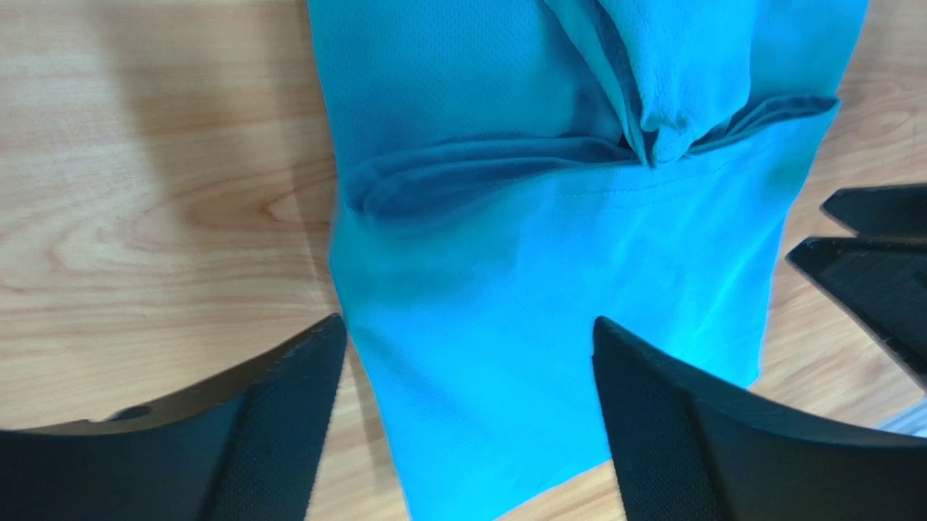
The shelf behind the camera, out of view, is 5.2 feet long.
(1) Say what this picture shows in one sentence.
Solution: A folded blue cloth lies on a wooden surface, with dark gripper parts at the edges of the view.
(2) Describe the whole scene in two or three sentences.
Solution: A bright blue piece of fabric lies folded and a little bunched on a light wood-grain surface. Dark gripper fingers reach in from the bottom of the picture, and more dark pointed parts show at the right edge.
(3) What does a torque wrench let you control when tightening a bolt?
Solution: How much turning force is applied
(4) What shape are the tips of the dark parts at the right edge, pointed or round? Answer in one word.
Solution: Pointed
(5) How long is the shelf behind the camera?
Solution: The shelf is 5.2 feet long.
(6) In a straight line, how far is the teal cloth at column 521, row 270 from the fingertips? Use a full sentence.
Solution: Right now, the teal cloth at column 521, row 270 is 40 mm from the gripper tips.
